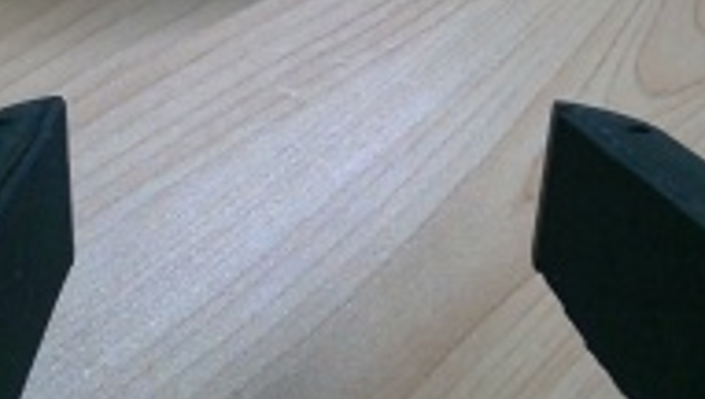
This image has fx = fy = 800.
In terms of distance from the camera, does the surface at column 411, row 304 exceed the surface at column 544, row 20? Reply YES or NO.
NO.

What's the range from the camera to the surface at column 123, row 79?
17.5cm.

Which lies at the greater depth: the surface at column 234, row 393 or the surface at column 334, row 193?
The surface at column 334, row 193.

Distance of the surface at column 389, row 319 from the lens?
15.4cm.

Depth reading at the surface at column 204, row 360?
14.3cm.

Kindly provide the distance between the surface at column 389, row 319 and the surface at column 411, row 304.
0.5cm.

